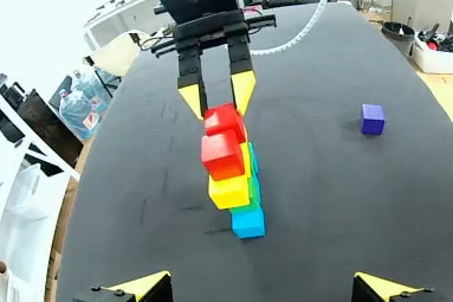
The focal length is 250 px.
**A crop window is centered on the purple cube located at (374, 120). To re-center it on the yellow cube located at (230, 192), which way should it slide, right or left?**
left

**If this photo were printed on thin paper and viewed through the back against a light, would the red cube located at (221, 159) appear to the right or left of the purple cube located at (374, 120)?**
right

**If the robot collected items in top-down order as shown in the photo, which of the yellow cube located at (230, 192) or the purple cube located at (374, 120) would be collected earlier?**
the purple cube

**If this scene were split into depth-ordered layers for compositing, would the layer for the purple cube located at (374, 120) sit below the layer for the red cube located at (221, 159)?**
yes

